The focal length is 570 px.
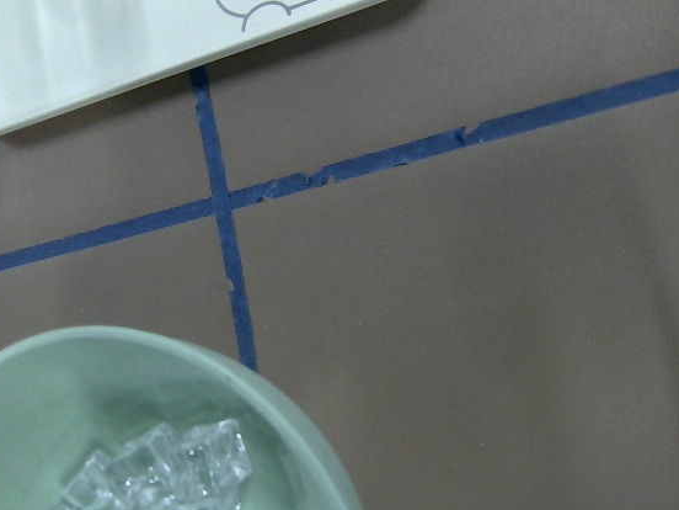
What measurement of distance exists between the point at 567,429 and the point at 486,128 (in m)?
0.145

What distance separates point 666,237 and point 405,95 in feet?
0.447

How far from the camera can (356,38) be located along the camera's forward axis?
29.7cm

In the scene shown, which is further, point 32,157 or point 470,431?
point 32,157

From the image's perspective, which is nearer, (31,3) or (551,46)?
(551,46)

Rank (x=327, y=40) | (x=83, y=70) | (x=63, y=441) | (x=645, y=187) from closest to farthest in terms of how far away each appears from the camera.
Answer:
(x=63, y=441) → (x=645, y=187) → (x=327, y=40) → (x=83, y=70)

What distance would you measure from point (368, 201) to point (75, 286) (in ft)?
0.598

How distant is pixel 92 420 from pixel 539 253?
20.1cm

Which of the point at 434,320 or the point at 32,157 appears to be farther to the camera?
the point at 32,157

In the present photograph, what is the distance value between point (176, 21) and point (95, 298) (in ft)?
0.545

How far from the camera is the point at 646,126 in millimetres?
259

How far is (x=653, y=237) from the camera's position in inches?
10.06

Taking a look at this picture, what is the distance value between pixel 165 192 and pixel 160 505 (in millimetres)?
182

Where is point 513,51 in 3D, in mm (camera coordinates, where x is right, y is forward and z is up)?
(83, 276, 97)

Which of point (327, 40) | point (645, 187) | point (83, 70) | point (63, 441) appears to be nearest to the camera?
point (63, 441)

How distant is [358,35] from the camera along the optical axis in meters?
0.297

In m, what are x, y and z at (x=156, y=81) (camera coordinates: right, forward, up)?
(-0.105, 0.326, 0.100)

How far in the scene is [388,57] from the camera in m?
0.292

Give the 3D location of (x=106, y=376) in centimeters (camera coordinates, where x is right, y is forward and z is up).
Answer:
(-7.8, 18.7, -4.0)

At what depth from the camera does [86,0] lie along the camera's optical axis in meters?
0.341

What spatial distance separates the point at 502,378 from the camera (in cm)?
26.8

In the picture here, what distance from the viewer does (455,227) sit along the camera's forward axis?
0.278 meters

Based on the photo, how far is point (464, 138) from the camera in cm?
28.0
